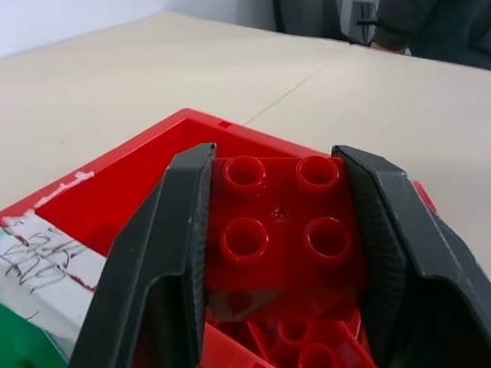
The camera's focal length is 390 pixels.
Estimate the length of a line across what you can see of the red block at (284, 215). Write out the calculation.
True span ≈ 3.5 cm
Opposite edges: (284, 159), (286, 320)
Apparent span = √((286 − 284)² + (320 − 159)²) = 161 px
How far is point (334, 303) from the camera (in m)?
0.07
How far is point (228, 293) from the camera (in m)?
0.07
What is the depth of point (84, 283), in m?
0.13
